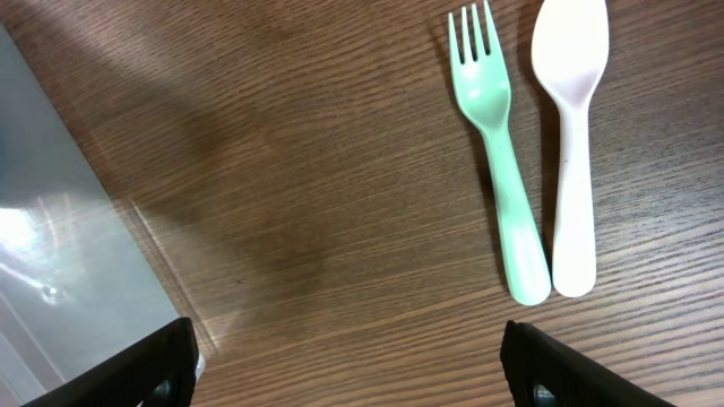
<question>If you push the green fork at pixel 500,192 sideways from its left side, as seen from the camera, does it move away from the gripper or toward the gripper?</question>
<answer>away from the gripper</answer>
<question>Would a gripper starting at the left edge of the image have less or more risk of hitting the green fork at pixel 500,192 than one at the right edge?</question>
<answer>less</answer>
